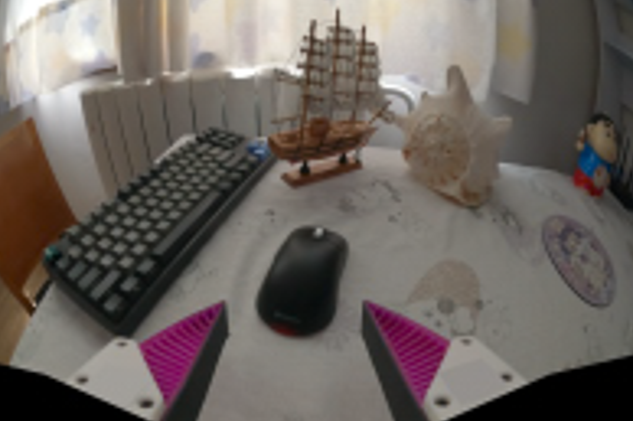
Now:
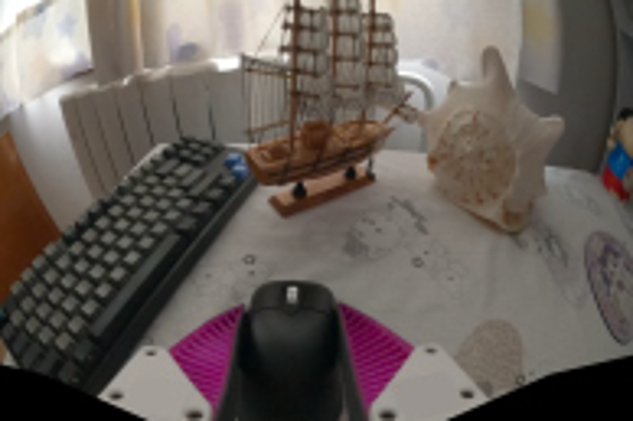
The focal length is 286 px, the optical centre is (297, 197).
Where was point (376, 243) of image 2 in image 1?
[362, 205]
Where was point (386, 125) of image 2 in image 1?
[371, 125]
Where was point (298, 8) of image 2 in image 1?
[312, 38]
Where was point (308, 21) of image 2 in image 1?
[318, 48]
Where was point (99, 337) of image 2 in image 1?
[161, 256]
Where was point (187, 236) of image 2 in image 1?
[225, 193]
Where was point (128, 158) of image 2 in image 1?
[145, 151]
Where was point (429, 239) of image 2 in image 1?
[401, 206]
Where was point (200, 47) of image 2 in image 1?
[217, 56]
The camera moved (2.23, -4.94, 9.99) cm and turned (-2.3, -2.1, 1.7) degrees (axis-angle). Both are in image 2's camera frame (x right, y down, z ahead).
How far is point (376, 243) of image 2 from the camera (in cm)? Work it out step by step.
Same point in image 1: (362, 205)
Lens distortion: small
With the camera's turn undone = (362, 205) rotated by (2.3, 2.1, -1.7) degrees = (373, 191)
Parallax in y = 191 - 243 = -52 px
Pixels from centre = 191 - 197 = -6 px
Depth = (focal length · move down - pixels from centre · move ahead) / parallax = (286 · (-4.94) - (-6) · 9.99) / (-52) = (-1412.84 - (-59.94)) / (-52) = -1352.9 / (-52) = 26.0 cm
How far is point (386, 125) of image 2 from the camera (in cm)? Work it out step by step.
Same point in image 1: (371, 125)
Lens distortion: small
With the camera's turn undone = (371, 125) rotated by (2.3, 2.1, -1.7) degrees = (381, 109)
Parallax in y = 109 - 125 = -16 px
Pixels from centre = 109 - 197 = -88 px
Depth = (focal length · move down - pixels from centre · move ahead) / parallax = (286 · (-4.94) - (-88) · 9.99) / (-16) = (-1412.84 - (-879.12)) / (-16) = -533.72 / (-16) = 33.4 cm
